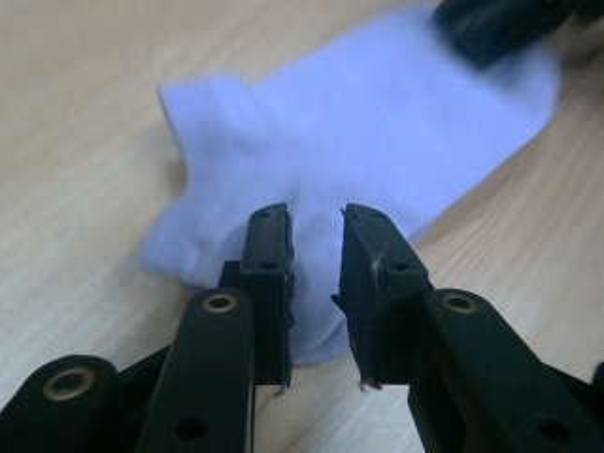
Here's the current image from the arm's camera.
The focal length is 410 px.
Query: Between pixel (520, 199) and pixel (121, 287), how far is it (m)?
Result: About 0.152 m.
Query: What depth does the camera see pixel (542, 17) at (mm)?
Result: About 169 mm.
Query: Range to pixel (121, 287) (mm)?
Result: About 124 mm.
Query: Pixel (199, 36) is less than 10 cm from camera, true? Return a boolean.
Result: False
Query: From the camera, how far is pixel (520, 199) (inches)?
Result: About 6.6 in.
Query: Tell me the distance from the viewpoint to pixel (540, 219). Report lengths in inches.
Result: About 6.5 in.
